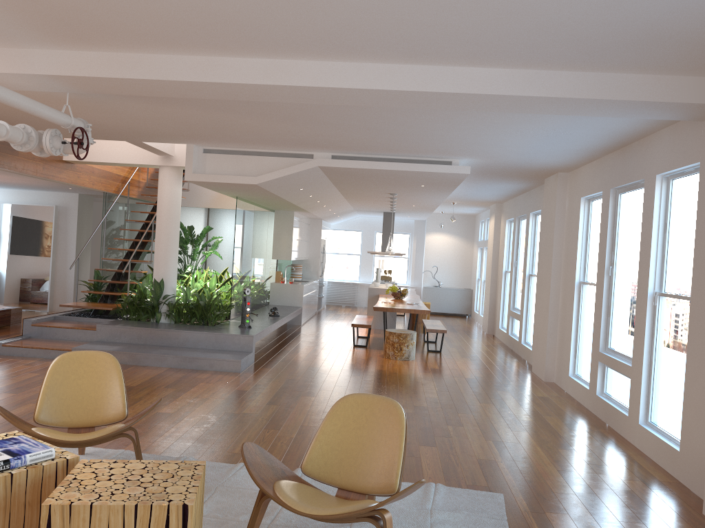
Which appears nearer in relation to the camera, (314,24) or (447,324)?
(314,24)

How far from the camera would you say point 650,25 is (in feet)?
10.5

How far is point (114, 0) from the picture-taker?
3.28 metres

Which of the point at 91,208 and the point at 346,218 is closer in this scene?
the point at 91,208

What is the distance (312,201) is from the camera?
1061 centimetres

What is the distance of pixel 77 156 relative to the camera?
15.8 ft

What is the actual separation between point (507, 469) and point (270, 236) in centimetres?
825

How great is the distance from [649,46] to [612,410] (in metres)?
3.62

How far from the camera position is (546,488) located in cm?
414

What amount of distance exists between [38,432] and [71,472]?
1.09 metres

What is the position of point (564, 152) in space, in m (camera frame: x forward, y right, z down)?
(6.45, 2.24, -1.17)

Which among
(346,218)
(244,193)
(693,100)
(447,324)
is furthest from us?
(346,218)

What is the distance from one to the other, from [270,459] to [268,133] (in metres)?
4.01

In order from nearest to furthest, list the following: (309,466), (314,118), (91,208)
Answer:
(309,466), (314,118), (91,208)

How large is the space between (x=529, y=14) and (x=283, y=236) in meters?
9.38

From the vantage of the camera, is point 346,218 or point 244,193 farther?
point 346,218

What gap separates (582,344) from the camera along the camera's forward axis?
7.09 metres

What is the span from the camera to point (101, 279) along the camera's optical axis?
9.66 meters

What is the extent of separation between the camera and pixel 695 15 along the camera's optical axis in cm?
303

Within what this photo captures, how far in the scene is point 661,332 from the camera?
5.05 metres

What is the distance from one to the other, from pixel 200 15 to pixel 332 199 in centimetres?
763

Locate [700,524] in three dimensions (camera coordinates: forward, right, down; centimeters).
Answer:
(370, 211, 158)

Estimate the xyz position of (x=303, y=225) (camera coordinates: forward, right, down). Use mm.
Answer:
(13508, -1089, -845)
